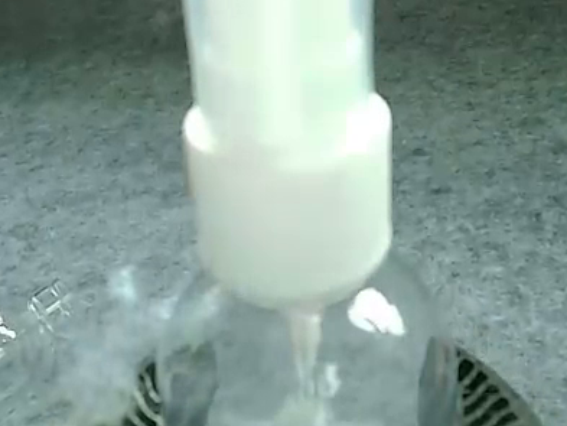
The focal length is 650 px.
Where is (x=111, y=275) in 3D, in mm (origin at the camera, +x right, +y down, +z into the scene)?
(-74, 27, 279)

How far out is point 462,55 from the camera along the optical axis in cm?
34.2

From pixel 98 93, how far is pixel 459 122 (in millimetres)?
216

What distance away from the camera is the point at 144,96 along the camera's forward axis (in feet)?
1.26

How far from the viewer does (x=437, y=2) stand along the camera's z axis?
38.5cm

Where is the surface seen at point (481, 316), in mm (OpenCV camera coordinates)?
(69, 36, 225)

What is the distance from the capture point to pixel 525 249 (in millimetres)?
243

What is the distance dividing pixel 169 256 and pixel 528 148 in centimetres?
16.2

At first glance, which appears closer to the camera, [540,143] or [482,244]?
[482,244]

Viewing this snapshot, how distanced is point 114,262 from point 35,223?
0.06 metres

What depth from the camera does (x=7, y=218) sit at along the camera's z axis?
32.5 centimetres

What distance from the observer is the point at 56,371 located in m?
0.25

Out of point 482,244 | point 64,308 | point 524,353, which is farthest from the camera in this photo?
point 64,308

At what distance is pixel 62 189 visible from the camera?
1.092 feet

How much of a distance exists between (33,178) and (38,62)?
0.436 ft

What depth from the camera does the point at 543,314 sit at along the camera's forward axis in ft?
0.72

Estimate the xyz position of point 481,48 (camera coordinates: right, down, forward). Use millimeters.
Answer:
(104, -86, 343)

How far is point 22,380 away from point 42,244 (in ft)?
0.25

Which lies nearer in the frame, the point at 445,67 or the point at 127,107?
the point at 445,67

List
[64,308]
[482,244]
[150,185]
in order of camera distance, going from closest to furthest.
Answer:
[482,244] < [64,308] < [150,185]

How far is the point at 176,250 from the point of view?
28.2cm

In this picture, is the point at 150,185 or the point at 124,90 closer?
the point at 150,185

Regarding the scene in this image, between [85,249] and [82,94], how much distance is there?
139 millimetres
